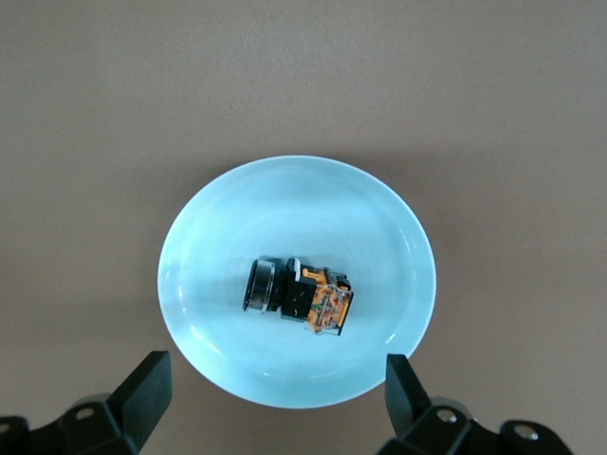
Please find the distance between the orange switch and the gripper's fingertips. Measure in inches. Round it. 3
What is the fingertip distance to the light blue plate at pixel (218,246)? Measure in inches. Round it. 4
